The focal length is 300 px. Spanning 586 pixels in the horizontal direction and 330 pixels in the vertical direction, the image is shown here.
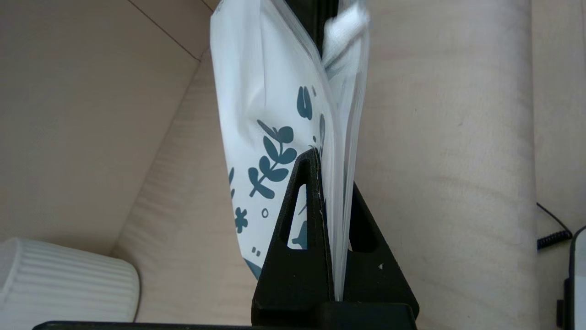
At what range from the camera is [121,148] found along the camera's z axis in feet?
1.133

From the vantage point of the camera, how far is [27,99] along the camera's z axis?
0.278 metres

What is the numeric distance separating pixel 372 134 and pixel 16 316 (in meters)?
0.284

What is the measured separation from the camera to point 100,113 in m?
0.324

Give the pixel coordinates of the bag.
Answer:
(266, 105)

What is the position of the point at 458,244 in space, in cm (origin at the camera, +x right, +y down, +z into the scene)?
(7.9, 3.6, 14.2)

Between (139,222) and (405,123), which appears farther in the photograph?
(139,222)

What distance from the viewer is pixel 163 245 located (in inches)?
11.08

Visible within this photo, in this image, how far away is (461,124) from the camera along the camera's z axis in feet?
0.539

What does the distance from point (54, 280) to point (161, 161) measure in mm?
156

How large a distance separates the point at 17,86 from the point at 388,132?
329 mm

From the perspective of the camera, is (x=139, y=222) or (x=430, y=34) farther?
(x=139, y=222)

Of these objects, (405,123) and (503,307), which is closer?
(503,307)

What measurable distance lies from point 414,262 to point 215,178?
0.619 feet

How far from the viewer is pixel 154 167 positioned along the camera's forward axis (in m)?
0.360

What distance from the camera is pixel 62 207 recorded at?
1.019 feet

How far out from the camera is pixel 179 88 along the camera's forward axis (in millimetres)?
387

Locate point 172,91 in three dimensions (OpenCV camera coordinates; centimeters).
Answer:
(-15.6, -10.0, 38.1)
